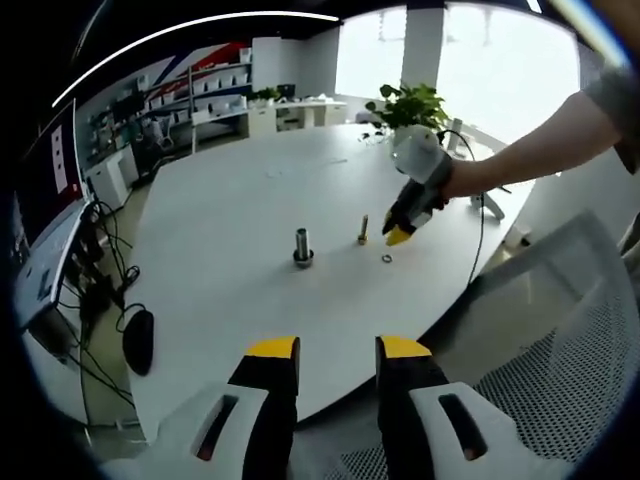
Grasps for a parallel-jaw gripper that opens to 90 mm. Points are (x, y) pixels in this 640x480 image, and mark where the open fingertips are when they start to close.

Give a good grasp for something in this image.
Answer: [[288, 240], [316, 255]]

